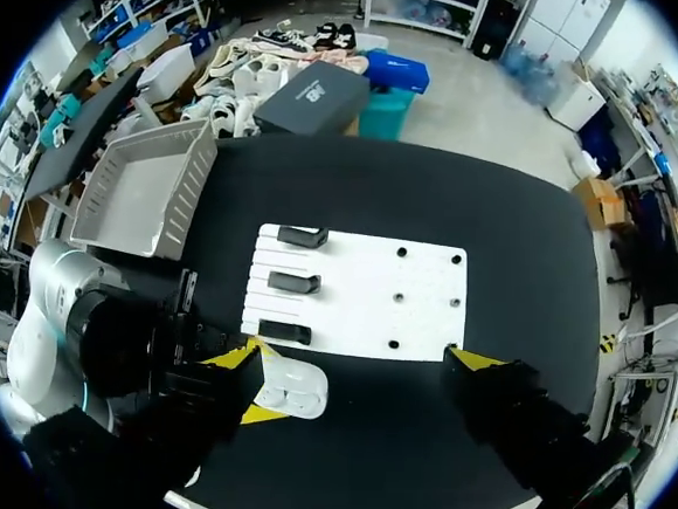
Is the separation between the point at <402, 422> and the camera under 11 centimetres?
Answer:
No.
Which is the more faraway one, the point at <279, 399> or the point at <421, 329>?
Answer:
The point at <421, 329>.
i need the depth for the point at <262, 207>
Report lengths in centimeters. Round it.
Answer:
36 centimetres.
Using depth, how far is the point at <421, 329> from the point at <350, 310>, in centimeters? Round it.
Answer:
10 centimetres.
